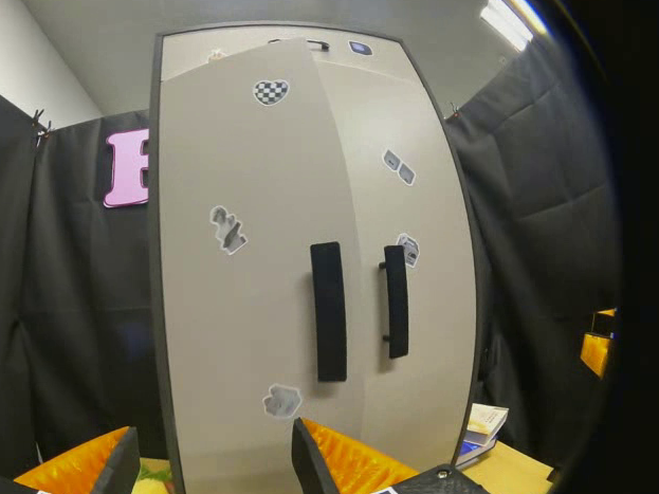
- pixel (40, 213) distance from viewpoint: 0.969 m
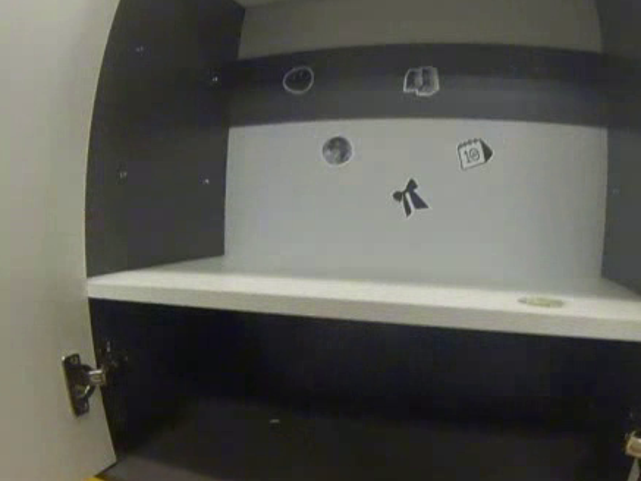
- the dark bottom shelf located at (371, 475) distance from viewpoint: 0.357 m
